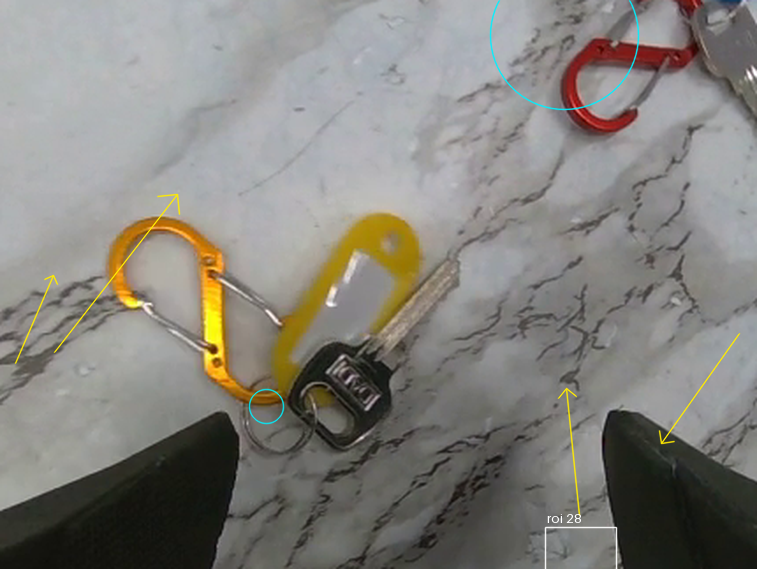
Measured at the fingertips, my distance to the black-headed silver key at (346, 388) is 2.1 cm.
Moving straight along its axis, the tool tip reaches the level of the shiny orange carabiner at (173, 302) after 2.6 cm.
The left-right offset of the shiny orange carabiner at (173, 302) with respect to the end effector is 5.6 cm to the left.
